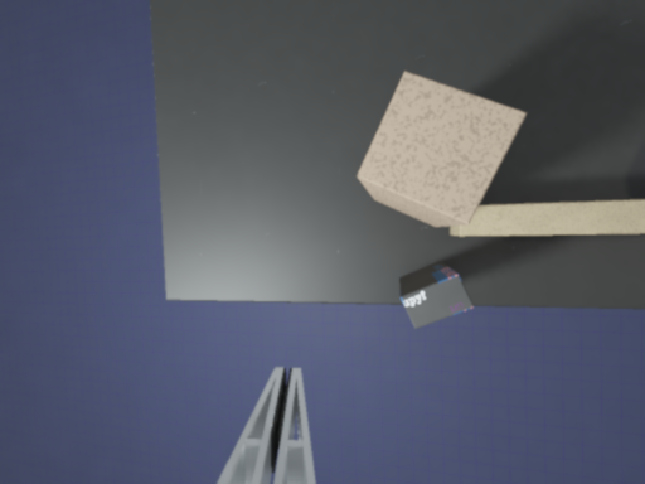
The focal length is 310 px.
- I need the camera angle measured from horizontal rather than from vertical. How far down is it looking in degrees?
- about 76 degrees
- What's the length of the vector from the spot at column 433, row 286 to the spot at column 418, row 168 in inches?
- about 3.5 in
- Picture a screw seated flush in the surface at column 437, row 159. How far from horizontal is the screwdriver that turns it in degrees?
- about 90 degrees
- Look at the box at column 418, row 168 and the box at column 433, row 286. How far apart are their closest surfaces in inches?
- about 1.3 in
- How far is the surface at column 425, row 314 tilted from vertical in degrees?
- about 90 degrees
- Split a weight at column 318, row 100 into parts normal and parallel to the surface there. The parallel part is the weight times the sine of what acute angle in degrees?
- about 0 degrees
